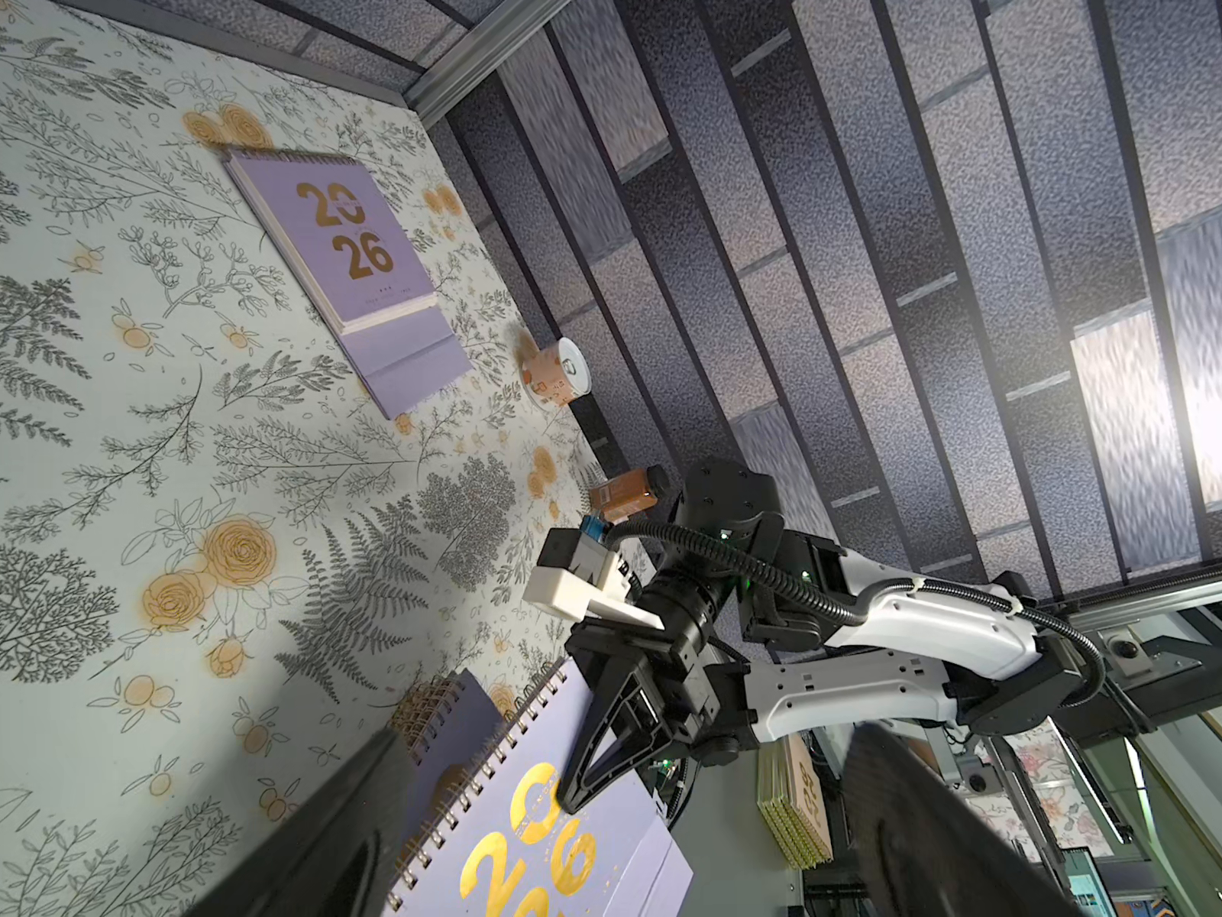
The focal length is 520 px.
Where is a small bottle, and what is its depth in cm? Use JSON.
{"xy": [638, 488], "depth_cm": 68.7}
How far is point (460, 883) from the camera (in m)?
0.238
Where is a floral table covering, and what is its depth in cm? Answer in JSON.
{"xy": [189, 558], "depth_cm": 28.3}
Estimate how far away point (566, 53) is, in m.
0.666
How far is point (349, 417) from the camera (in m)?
0.411
